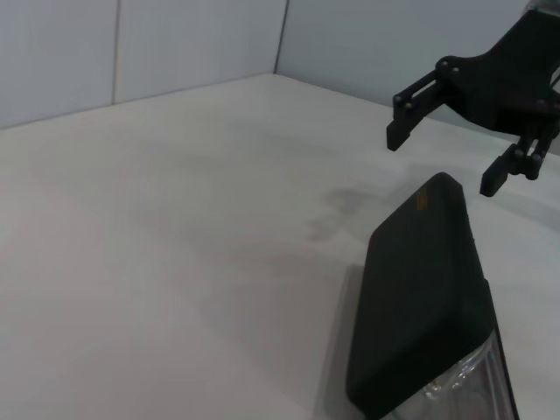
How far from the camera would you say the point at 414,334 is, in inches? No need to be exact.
Around 8 inches.

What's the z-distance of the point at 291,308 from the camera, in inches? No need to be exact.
Around 12 inches.

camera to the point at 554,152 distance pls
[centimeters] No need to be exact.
Around 76 centimeters.

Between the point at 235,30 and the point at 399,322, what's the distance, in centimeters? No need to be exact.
Around 60 centimeters.

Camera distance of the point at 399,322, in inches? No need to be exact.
Around 9 inches.

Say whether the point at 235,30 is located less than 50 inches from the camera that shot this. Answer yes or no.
Yes.

